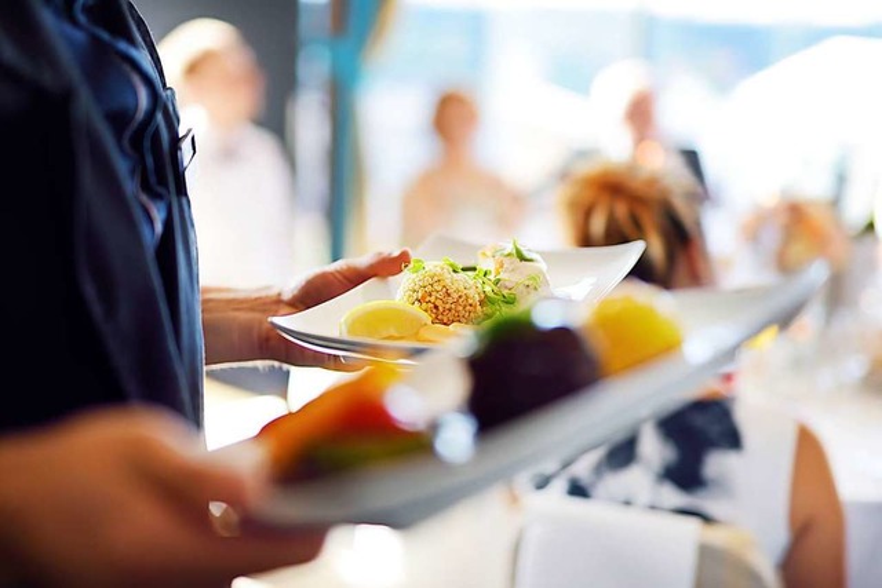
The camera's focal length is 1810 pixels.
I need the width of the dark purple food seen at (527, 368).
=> 0.06 m
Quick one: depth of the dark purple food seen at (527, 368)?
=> 0.84 m
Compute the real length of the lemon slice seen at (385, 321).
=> 0.06 m
